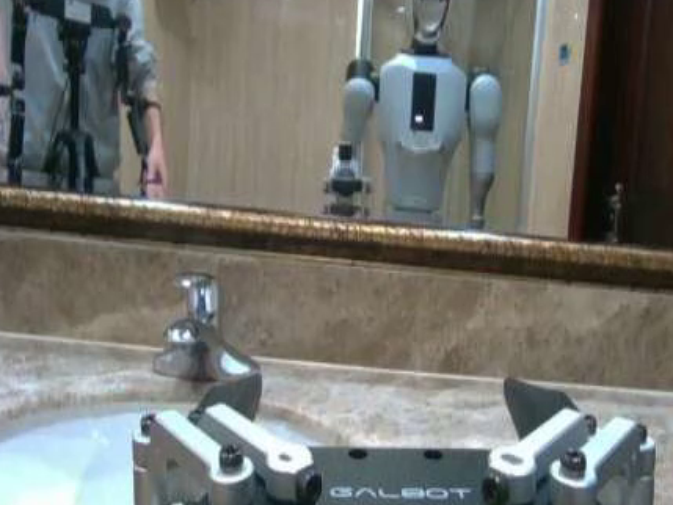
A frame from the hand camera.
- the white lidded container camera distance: not in frame
- chrome faucet position in the image: (198, 334)
